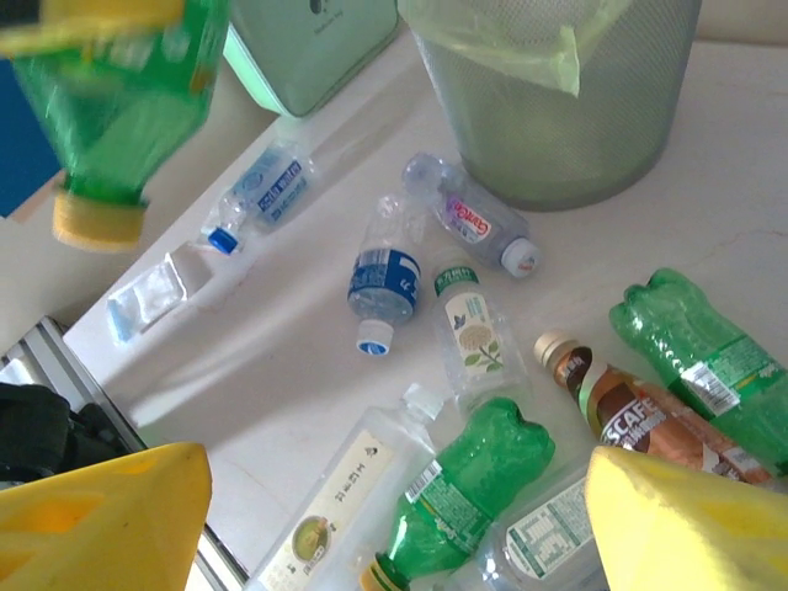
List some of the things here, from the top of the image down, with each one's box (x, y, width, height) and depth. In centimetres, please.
light green box: [224, 0, 175, 117]; 65.2 cm
mesh trash bin: [399, 0, 302, 211]; 37.2 cm
clear bottle with blue label: [203, 139, 115, 116]; 58.3 cm
soda water bottle: [403, 154, 139, 124]; 42.7 cm
clear bottle with blue label: [348, 196, 78, 160]; 42.6 cm
clear bottle with beige label: [432, 247, 99, 169]; 35.1 cm
brown Nescafe bottle: [534, 331, 238, 153]; 30.9 cm
clear bottle with beige label: [245, 385, 198, 206]; 32.9 cm

